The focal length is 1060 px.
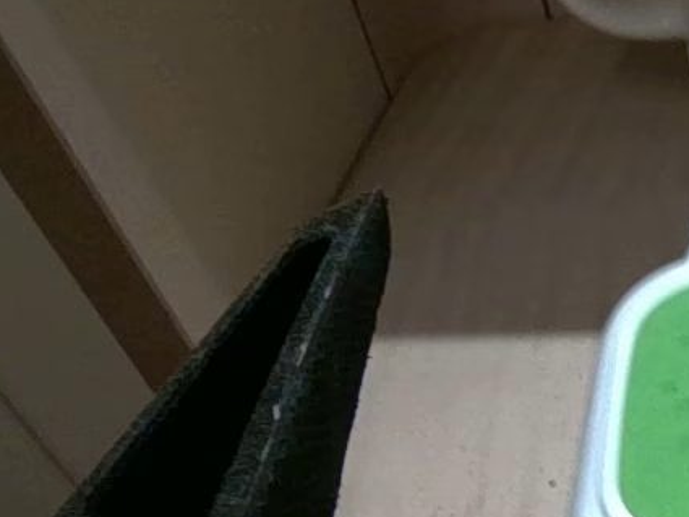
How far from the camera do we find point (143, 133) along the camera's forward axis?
237 millimetres

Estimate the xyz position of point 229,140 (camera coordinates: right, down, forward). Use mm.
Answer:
(-25, -28, 266)

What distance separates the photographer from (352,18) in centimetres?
32.8

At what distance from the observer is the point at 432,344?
0.253 meters

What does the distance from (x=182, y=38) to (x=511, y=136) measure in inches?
4.01

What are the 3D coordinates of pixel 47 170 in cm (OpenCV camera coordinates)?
(-5.5, -1.7, 22.4)

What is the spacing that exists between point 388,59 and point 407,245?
8.7 centimetres

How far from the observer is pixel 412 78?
0.354 metres

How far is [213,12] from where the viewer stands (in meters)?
0.262

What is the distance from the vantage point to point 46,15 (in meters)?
0.214

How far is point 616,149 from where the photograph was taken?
0.287 m

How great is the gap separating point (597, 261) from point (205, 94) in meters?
0.099

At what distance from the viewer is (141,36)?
0.782 feet

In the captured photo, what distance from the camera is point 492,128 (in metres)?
0.315

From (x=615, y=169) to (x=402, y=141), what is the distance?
7.3 centimetres

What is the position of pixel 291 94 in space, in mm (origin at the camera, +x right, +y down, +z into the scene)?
(-13, -43, 292)
